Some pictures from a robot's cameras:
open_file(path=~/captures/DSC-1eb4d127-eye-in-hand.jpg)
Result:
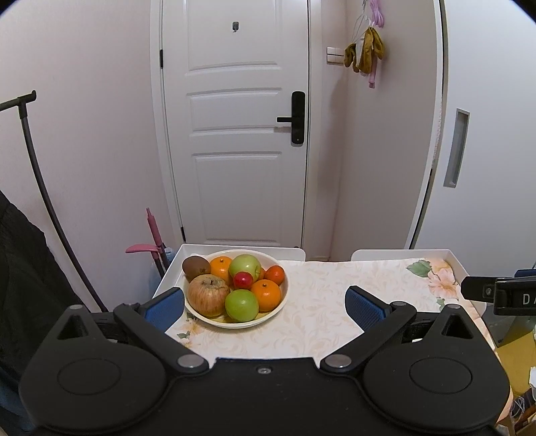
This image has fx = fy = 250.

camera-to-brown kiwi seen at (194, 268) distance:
0.425 m
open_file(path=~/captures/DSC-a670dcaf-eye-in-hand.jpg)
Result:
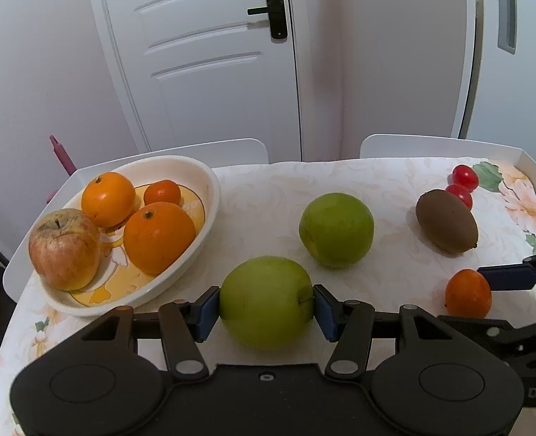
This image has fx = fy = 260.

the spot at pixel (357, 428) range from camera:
0.038 m
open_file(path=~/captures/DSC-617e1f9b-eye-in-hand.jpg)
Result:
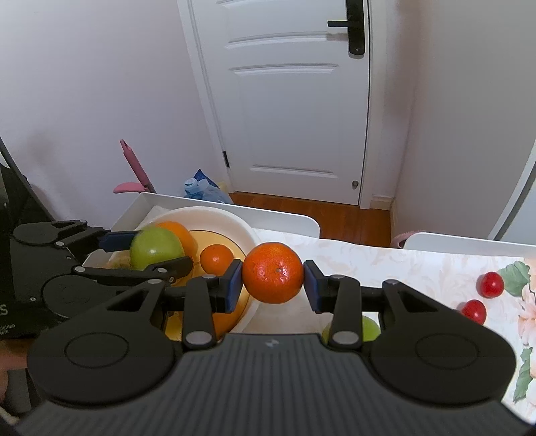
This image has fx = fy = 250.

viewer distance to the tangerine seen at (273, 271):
0.124 m
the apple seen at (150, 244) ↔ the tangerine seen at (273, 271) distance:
0.119 m
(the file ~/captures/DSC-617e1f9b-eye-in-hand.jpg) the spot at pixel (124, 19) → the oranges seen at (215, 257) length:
0.954 m
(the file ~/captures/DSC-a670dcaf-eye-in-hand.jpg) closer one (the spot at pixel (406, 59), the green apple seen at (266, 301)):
the green apple seen at (266, 301)
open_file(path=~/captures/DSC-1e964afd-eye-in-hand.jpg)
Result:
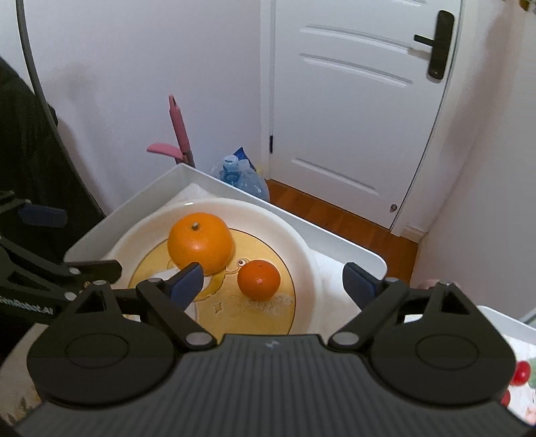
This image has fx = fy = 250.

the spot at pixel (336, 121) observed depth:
1.066 m
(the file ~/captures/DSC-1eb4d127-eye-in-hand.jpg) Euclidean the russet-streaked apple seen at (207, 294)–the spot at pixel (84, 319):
0.309 m
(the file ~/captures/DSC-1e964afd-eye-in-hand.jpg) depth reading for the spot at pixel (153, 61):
0.616 m
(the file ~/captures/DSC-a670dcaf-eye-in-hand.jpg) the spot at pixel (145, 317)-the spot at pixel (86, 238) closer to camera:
the spot at pixel (145, 317)
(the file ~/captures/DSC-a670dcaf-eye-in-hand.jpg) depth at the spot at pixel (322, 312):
0.116 m
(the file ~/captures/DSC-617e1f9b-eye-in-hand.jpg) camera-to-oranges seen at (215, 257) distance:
0.257 m
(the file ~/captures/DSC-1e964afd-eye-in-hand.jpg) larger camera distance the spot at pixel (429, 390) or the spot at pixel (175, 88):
the spot at pixel (175, 88)
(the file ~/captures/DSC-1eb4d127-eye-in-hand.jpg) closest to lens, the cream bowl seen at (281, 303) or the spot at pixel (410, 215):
the cream bowl seen at (281, 303)
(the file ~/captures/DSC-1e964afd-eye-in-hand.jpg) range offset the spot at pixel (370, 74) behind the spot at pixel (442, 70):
0.199 m
